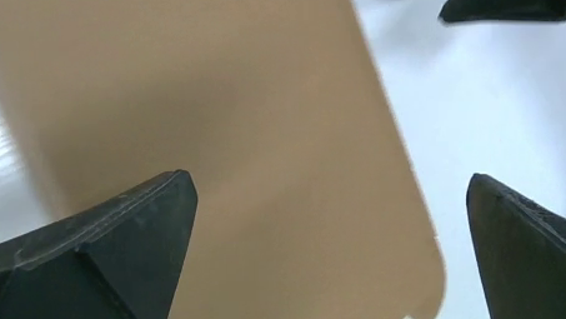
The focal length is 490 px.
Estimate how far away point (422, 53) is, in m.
0.433
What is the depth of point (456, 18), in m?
0.319
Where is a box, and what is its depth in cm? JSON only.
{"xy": [198, 46], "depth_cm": 24.6}
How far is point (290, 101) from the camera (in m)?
0.275
